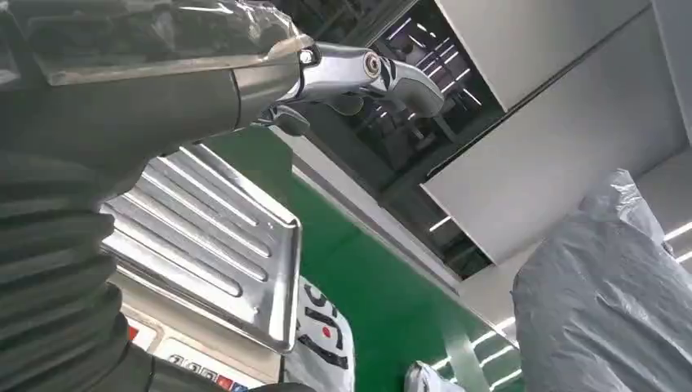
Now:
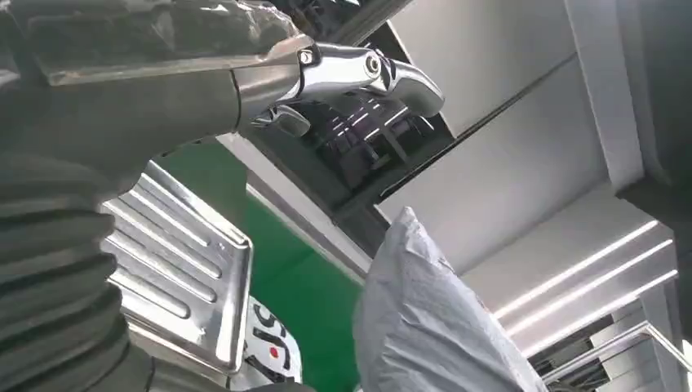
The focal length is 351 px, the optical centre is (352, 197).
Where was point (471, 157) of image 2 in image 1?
[523, 131]
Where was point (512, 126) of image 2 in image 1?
[570, 94]
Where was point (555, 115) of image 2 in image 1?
[621, 79]
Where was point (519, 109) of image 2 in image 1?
[578, 75]
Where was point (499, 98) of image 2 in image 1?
[554, 65]
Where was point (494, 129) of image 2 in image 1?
[549, 99]
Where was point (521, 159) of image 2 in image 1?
[581, 131]
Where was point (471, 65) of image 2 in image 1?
[522, 31]
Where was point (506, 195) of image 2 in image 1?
[563, 170]
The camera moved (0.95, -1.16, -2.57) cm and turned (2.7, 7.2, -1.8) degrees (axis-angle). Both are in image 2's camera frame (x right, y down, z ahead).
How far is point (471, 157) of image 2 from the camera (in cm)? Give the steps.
In image 1: (523, 131)
Lens distortion: small
Without the rotation = (523, 131) rotated by (-2.7, -7.2, 1.8) degrees = (472, 155)
Disparity in y = 155 - 157 = -2 px, too small to triangulate
Depth ~ 291.8 cm
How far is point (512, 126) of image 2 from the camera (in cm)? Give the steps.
In image 1: (570, 94)
Lens distortion: small
Without the rotation = (570, 94) rotated by (-2.7, -7.2, 1.8) degrees = (514, 124)
Disparity in x = 514 - 512 = 2 px, too small to triangulate
Depth ~ 283.2 cm
